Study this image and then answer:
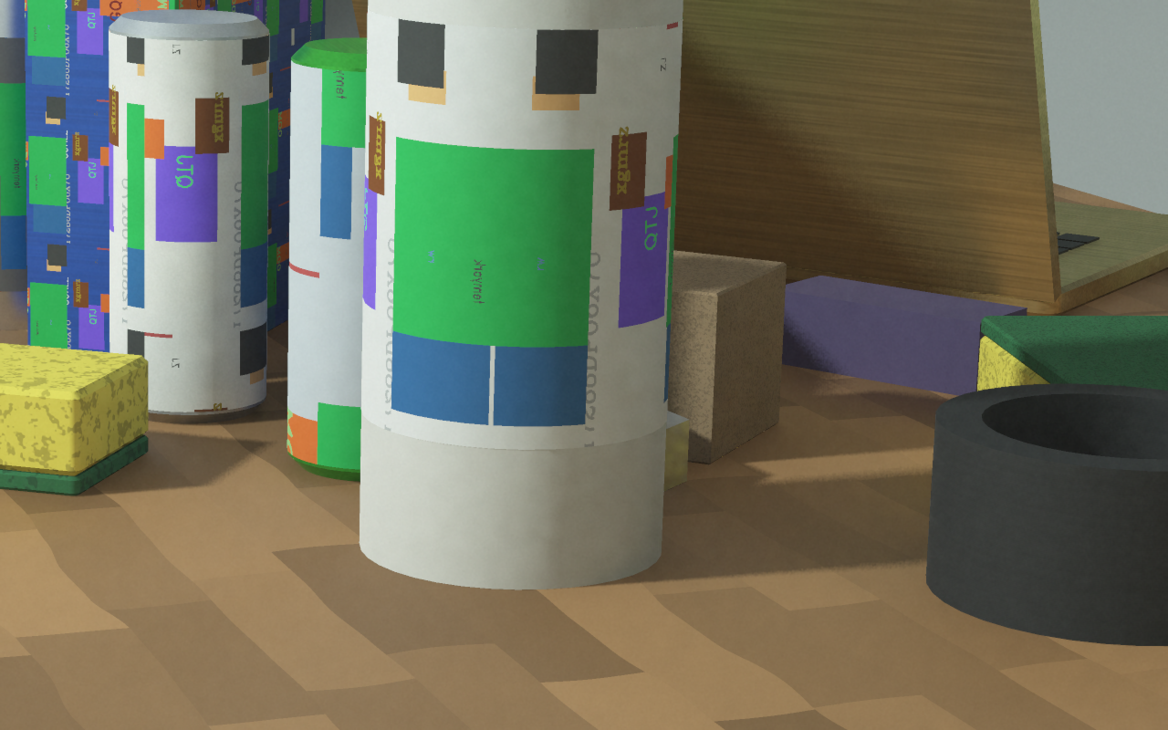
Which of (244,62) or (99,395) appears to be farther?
(244,62)

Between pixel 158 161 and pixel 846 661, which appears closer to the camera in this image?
pixel 846 661

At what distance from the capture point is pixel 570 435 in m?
0.804

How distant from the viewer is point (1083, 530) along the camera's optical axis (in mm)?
775

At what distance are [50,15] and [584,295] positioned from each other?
0.997ft

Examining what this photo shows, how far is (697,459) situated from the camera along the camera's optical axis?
0.952 meters

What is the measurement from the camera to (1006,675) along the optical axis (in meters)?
0.751

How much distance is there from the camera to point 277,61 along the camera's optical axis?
43.80 inches

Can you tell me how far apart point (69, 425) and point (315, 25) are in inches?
12.29

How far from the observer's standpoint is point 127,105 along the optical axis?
96.2 centimetres

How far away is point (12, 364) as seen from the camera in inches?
36.10

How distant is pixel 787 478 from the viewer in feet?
3.077

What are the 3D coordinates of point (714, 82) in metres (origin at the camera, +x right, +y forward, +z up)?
(0.054, 1.225, 0.118)

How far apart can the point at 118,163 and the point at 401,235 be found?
200 mm

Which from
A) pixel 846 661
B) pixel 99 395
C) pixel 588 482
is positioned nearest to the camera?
pixel 846 661

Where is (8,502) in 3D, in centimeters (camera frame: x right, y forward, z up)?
(-17.3, 88.1, -4.1)

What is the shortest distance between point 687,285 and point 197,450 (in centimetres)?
16.8
